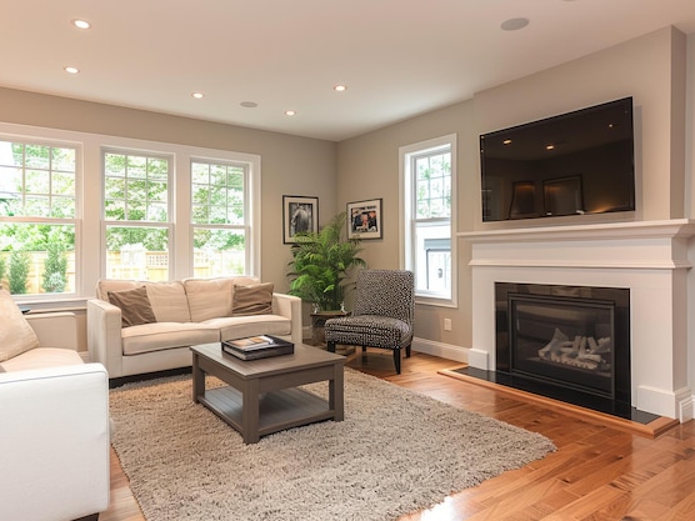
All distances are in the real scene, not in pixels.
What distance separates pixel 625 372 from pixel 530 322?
779 millimetres

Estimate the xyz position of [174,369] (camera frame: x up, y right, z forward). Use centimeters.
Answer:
(-95, -151, 396)

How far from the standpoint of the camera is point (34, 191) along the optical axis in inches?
165

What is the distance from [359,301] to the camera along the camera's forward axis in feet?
15.9

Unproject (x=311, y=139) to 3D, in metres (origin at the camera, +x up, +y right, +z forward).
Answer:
(1.57, -0.46, 5.91)

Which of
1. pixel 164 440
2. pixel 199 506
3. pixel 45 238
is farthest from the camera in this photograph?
pixel 45 238

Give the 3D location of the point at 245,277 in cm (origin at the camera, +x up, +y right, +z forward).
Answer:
(-19, -111, 494)

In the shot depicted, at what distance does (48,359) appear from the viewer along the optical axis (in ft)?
8.49

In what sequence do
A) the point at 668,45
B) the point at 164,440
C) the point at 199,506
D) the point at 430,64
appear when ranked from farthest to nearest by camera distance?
the point at 430,64 → the point at 668,45 → the point at 164,440 → the point at 199,506

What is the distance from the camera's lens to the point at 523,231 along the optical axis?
12.0ft

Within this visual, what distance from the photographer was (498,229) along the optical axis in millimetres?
4101

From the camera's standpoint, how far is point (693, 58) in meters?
3.11

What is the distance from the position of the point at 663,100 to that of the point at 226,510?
3.47m

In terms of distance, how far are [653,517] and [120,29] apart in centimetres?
382

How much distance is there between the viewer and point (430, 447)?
2472 millimetres

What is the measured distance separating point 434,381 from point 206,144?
11.3 feet

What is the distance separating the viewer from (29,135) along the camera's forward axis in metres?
4.06

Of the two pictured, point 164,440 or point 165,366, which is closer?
point 164,440

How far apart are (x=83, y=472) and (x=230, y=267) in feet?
12.5

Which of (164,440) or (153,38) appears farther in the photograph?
(153,38)

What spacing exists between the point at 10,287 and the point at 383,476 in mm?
3795

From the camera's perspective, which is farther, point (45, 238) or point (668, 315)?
point (45, 238)

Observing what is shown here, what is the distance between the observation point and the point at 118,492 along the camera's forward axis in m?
2.01
